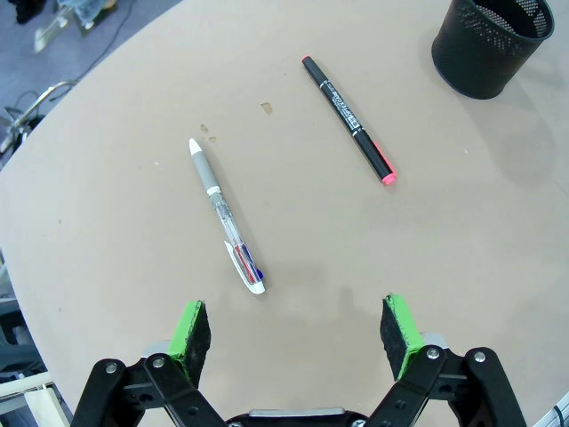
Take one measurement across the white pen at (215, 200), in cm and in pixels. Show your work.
Real size ≈ 13.7 cm
Endpoints: (189, 146), (260, 294)
Apparent size = √((260 - 189)² + (294 - 146)²) = 164 px
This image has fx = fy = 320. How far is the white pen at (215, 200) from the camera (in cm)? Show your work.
Depth = focal length × real size / apparent size = 320 × 13.7 / 164 = 26.7 cm
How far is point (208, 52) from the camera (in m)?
0.282
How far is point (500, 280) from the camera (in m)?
0.221
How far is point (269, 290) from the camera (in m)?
0.249
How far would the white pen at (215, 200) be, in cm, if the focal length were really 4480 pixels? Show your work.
Depth = focal length × real size / apparent size = 4480 × 13.7 / 164 = 374.2 cm
